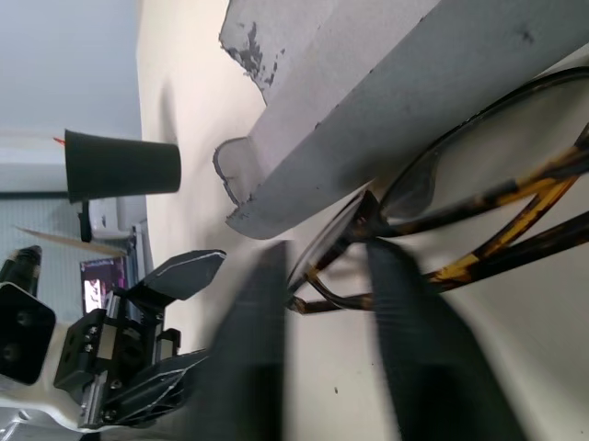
Input: distance camera the surface at column 25, row 322
Use m. Answer in a sentence.
Output: The camera's distance to the surface at column 25, row 322 comes out to 0.196 m.
Input: Can you tell if the surface at column 330, row 241 is closer to the camera than the surface at column 259, row 218?
Output: Yes.
Input: Quick one: depth of the surface at column 552, row 100? Use m. Answer in a sentence.
Output: The camera is separated from the surface at column 552, row 100 by 0.083 m.
Input: i need the depth for the surface at column 372, row 136
Use m. Answer in a sentence.
Output: Relative to the camera, the surface at column 372, row 136 sits at a depth of 0.100 m.
